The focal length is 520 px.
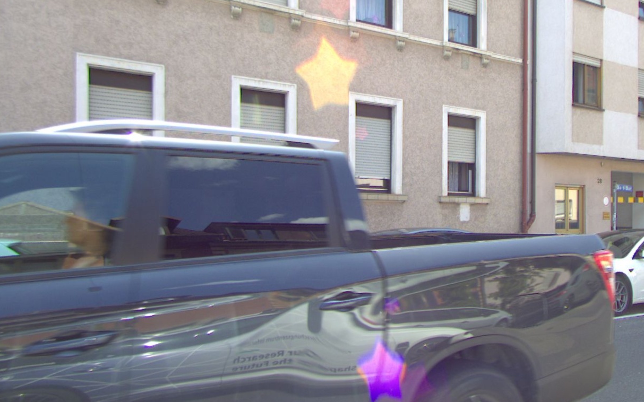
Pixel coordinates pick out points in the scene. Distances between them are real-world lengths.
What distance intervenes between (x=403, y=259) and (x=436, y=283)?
19cm

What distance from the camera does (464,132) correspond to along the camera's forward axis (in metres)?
12.2

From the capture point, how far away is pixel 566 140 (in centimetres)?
1264

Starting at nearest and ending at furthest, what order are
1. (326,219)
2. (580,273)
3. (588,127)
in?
(580,273)
(326,219)
(588,127)

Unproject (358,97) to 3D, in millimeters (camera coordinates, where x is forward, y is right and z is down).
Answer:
(10734, 761, -2038)

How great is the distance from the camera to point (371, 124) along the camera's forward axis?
1105 centimetres

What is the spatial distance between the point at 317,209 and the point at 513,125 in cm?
1003

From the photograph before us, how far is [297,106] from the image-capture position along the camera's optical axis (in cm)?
1015

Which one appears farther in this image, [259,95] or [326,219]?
[259,95]

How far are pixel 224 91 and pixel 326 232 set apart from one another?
20.4ft

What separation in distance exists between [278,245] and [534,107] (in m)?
12.2

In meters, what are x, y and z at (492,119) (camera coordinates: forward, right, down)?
(12.27, 4.10, -1.90)

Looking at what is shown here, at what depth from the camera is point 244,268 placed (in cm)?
229

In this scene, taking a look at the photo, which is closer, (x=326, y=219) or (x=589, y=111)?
(x=326, y=219)

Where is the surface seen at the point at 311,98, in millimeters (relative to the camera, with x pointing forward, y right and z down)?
(10290, -191, -1901)

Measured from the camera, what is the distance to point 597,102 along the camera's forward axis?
13.2 meters

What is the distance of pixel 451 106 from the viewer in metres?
11.8

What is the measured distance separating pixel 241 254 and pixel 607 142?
13600 mm

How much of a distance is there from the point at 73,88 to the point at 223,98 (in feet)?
7.64

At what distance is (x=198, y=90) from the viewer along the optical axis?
9404 mm

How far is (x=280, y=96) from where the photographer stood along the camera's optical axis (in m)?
10.1

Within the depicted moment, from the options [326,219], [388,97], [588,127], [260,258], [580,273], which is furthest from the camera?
[588,127]

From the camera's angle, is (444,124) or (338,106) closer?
(338,106)
